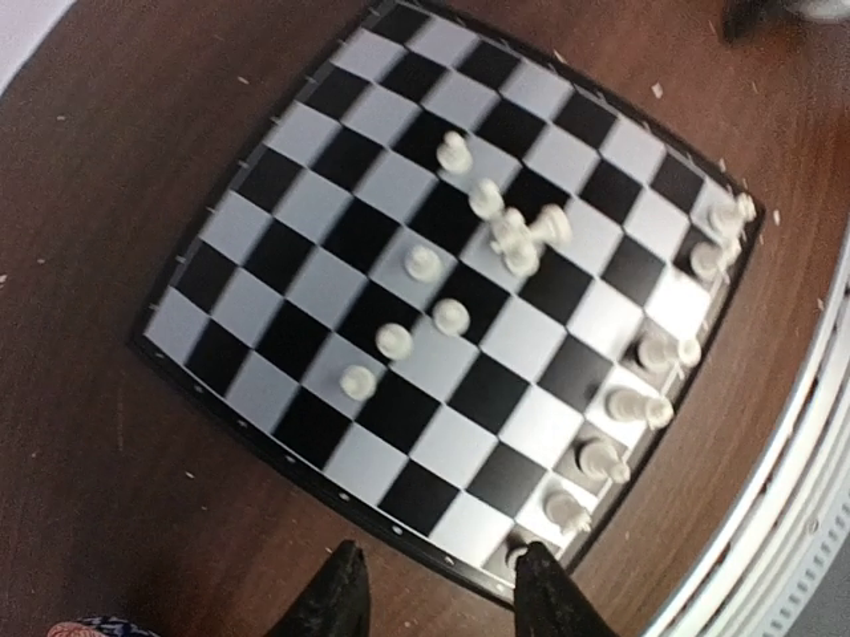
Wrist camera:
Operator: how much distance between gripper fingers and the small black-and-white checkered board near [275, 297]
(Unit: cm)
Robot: 16.6
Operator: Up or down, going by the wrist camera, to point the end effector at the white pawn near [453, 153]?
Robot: up
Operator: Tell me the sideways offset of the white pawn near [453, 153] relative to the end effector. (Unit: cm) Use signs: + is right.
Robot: 0.5
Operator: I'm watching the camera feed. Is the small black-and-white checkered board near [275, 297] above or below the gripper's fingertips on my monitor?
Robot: above
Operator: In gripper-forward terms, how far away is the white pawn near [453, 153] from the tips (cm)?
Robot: 16.2
